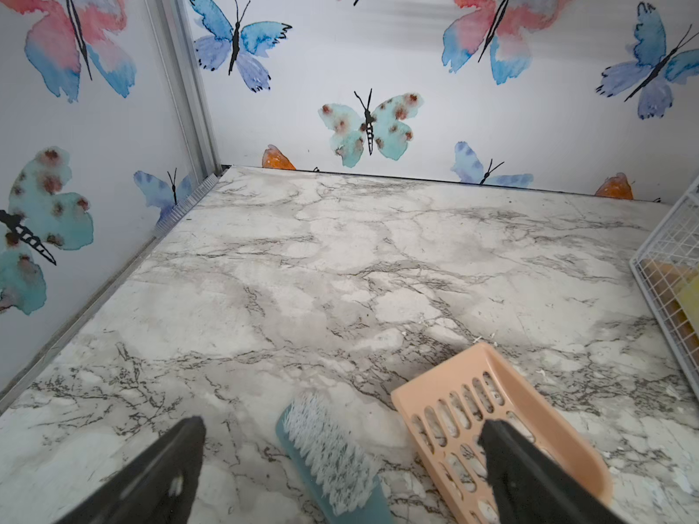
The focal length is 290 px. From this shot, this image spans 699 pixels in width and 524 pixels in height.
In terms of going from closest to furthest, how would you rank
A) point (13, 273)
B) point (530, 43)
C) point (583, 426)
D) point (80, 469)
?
point (80, 469) → point (583, 426) → point (13, 273) → point (530, 43)

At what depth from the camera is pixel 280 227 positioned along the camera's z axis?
0.351 metres

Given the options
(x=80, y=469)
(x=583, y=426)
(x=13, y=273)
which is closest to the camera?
(x=80, y=469)

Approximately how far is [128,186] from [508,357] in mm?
450

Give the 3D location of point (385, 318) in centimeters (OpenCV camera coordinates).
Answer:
(3.1, 4.6, 25.8)

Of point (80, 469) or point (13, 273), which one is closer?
point (80, 469)

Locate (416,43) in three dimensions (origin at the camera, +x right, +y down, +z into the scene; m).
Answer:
(0.086, -0.265, 0.389)

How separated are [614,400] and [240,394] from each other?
267 mm

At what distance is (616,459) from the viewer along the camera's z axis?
186 mm

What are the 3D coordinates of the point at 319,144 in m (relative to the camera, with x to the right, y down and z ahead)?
(-0.049, -0.176, 0.474)

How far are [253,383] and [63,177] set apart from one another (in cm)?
27.9

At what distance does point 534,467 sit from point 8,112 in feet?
1.331

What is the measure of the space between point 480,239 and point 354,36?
0.294 m

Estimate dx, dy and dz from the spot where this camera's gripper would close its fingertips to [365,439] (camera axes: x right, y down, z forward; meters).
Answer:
(0.012, 0.053, 0.090)

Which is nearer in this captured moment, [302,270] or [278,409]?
[278,409]

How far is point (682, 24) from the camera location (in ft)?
1.187

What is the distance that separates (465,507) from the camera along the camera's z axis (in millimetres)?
152

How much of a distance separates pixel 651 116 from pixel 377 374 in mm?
512

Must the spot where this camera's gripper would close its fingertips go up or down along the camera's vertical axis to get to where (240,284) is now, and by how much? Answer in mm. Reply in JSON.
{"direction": "up", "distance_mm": 32}

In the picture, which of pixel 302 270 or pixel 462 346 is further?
pixel 302 270

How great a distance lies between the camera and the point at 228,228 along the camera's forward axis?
0.344m

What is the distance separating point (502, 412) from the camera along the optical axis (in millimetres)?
195

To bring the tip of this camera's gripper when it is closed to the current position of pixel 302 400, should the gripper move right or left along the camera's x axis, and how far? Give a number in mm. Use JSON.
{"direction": "left", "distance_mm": 28}

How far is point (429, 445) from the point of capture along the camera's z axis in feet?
0.595

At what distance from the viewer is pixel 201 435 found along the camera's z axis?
9.2 centimetres

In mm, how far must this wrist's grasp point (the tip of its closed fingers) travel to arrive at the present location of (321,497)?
96

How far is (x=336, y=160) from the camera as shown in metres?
0.487
